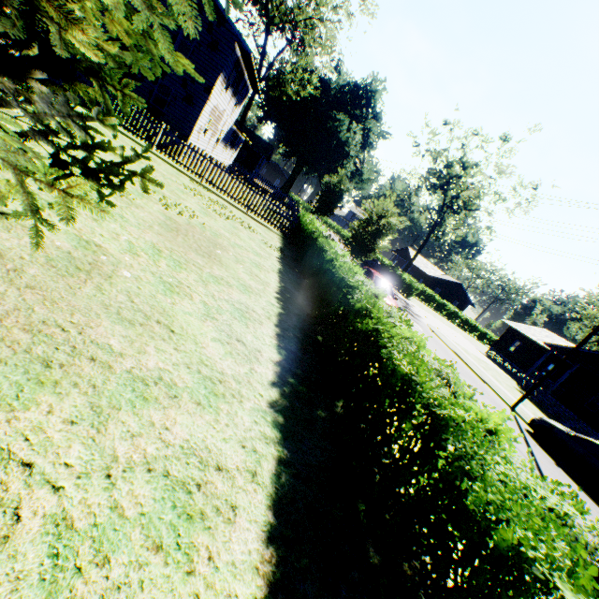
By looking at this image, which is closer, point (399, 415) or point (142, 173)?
point (399, 415)

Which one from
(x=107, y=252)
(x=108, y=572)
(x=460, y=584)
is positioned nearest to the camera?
(x=108, y=572)

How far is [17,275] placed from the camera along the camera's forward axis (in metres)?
3.57

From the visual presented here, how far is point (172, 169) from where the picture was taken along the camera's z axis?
15.9 meters

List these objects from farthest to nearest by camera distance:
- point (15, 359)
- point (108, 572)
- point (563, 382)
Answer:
point (563, 382) > point (15, 359) > point (108, 572)

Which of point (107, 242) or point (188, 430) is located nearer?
point (188, 430)

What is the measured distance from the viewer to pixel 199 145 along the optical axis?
23422mm

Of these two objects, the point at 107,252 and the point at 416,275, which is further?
the point at 416,275

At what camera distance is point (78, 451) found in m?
2.41

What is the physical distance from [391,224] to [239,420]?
1551 centimetres

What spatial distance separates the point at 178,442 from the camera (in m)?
2.99

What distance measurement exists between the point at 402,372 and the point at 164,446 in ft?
9.69

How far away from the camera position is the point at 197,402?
355 centimetres

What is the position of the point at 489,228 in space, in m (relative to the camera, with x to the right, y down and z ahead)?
(24.44, -9.11, 38.62)

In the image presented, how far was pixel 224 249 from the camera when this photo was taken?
936 cm

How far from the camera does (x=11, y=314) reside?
3.09m

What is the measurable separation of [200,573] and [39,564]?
1.02 meters

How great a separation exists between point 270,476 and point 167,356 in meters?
1.96

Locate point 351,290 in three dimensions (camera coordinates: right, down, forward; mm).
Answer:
(1194, -204, 6887)

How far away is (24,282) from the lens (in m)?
3.55

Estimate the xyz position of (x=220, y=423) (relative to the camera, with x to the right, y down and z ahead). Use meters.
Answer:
(-0.92, 1.45, 3.50)

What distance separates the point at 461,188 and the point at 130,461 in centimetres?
4428

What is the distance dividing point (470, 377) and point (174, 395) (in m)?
17.0
